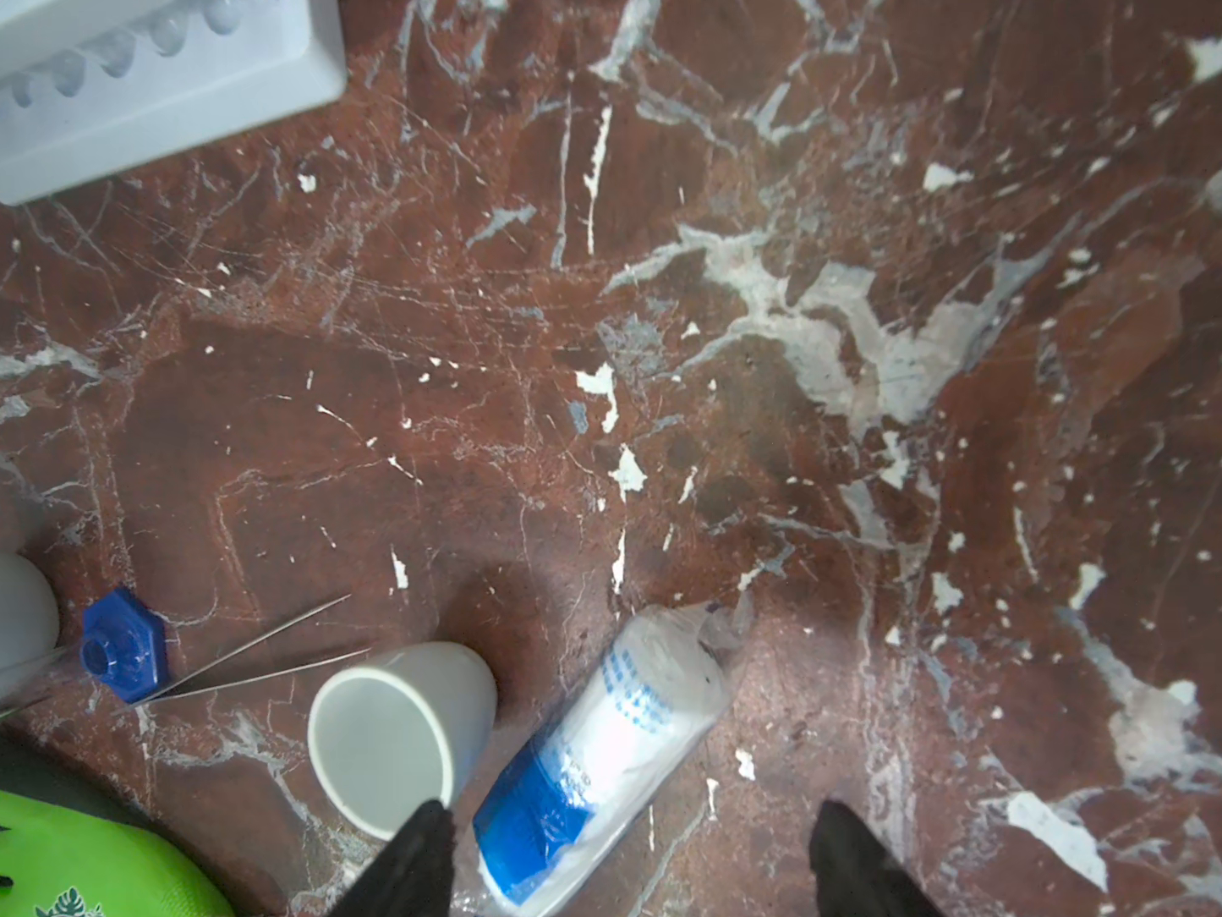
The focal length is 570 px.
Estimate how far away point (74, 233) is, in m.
0.203
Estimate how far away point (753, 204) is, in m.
0.136
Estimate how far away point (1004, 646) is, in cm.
13.5
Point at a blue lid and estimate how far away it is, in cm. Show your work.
Pixel: (125, 647)
Endpoints: (85, 611), (165, 683)
Span in the image = sqrt((165 - 85)**2 + (683 - 611)**2) = 108 px
Actual span ~ 4.4 cm
Distance from the camera = focal length * actual span / span in the image = 570 * 4.4 / 108 = 23.2 cm
